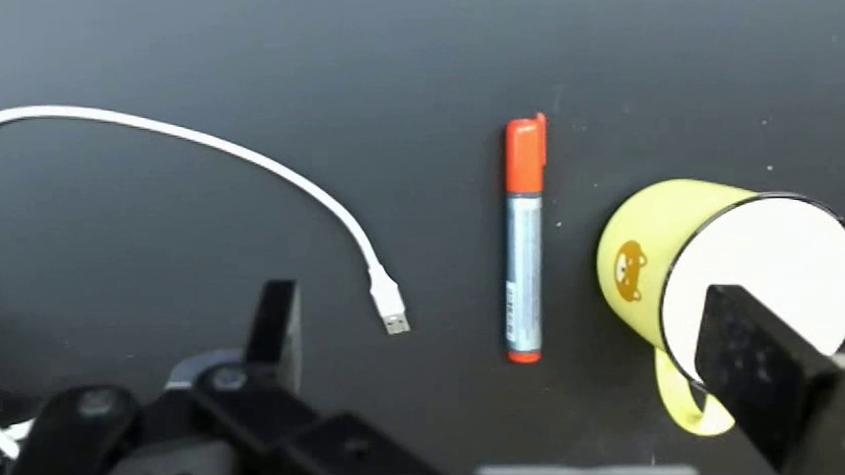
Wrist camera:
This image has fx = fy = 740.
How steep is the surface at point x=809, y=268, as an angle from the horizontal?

4 deg

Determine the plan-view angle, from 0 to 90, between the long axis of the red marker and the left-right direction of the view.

89 deg

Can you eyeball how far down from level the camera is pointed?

73 deg

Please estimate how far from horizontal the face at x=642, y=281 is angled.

86 deg

